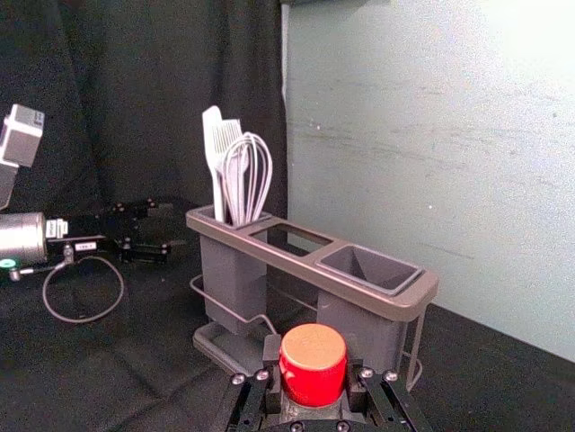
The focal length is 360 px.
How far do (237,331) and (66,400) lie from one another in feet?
0.582

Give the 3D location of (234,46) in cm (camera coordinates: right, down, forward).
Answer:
(-13.1, -42.9, 88.8)

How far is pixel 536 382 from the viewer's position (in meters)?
0.373

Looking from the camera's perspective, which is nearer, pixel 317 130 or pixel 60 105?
pixel 60 105

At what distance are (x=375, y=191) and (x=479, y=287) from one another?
311mm

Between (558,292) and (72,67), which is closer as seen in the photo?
(558,292)

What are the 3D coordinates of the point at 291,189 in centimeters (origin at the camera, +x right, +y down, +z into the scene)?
(1.4, -8.0, 105.1)

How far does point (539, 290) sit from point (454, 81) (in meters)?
0.435

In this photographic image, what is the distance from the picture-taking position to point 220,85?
90.8 cm

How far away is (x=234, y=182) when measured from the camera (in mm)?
348

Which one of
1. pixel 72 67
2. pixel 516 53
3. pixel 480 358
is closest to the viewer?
pixel 480 358

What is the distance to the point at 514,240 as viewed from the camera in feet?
2.234

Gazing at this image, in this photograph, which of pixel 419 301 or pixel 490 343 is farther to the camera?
pixel 490 343

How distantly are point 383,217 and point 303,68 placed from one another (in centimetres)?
43.3

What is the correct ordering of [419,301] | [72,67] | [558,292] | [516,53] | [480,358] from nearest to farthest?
[419,301]
[480,358]
[516,53]
[558,292]
[72,67]

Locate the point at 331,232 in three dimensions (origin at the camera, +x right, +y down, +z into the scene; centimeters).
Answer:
(12.5, 4.5, 98.7)

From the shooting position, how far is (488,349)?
0.419m

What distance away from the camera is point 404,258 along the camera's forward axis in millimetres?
854

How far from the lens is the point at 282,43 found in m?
0.926

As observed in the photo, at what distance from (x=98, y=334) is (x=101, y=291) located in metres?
0.100

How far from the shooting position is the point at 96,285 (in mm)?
527

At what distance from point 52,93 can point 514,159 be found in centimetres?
90.5

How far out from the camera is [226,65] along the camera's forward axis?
35.35 inches
